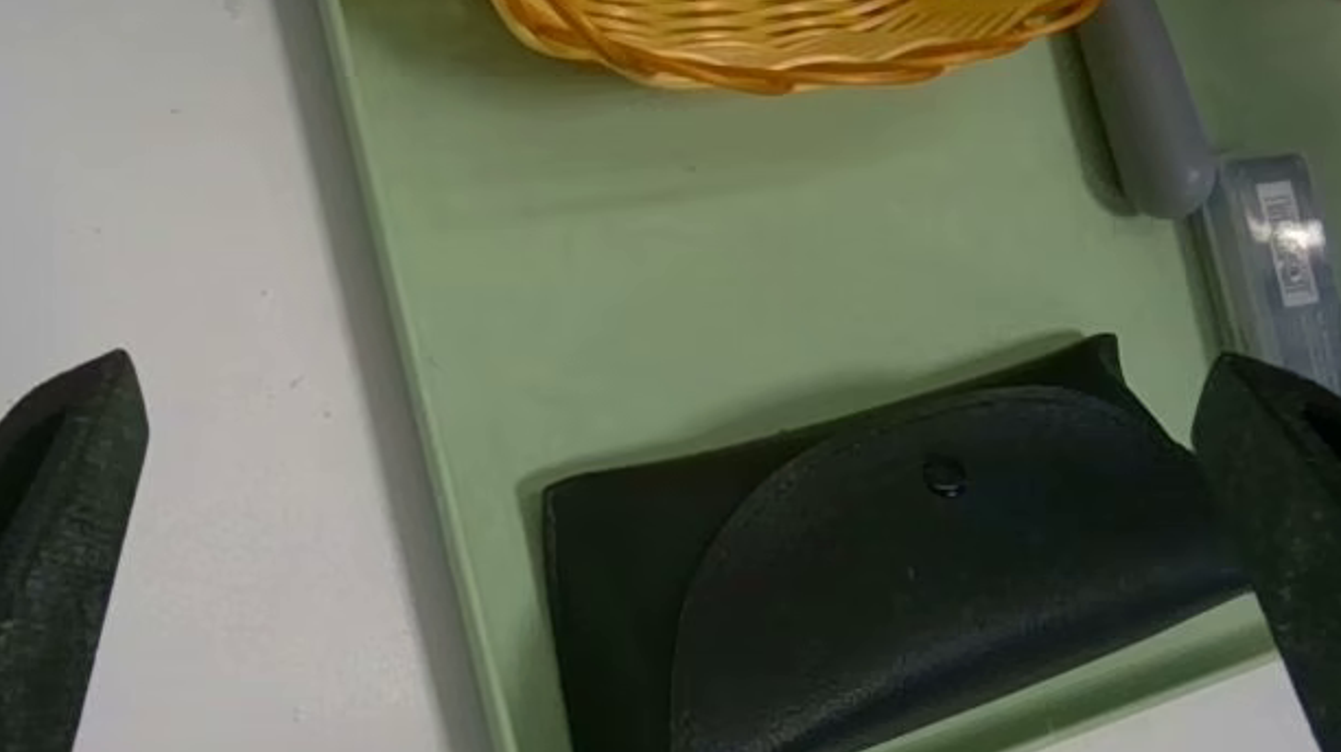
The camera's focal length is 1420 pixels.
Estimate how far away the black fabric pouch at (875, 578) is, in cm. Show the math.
True size ~ 6.5 cm
Edge pixels: (822, 426), (926, 723)
Size in the image = sqrt((926 - 822)**2 + (723 - 426)**2) = 315 px
Depth = focal length * true size / size in the image = 1420 * 6.5 / 315 = 29.3 cm
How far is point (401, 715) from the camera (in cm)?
29.0
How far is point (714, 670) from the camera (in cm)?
27.5
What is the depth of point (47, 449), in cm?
10.5
